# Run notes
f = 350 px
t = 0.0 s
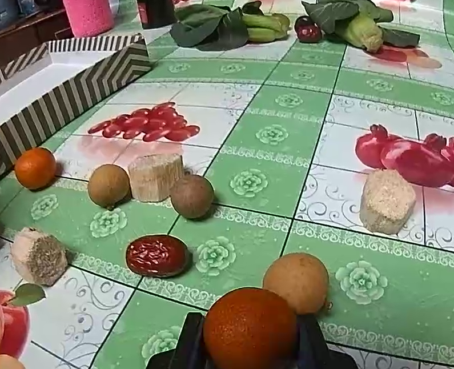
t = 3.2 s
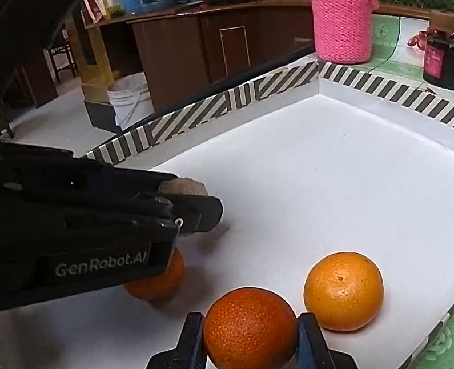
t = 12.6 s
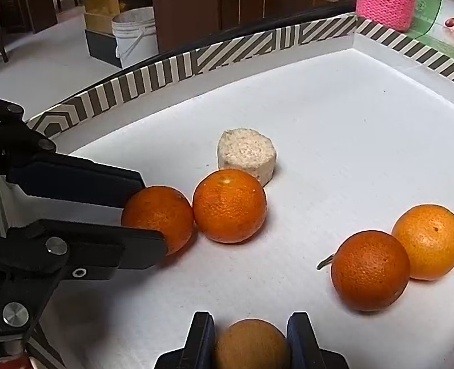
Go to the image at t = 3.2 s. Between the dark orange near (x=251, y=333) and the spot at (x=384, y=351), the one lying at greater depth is the spot at (x=384, y=351).
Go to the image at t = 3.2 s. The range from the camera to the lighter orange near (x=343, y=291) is 12 cm.
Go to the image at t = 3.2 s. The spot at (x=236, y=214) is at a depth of 21 cm.
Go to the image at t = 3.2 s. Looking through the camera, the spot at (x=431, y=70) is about 35 cm away.
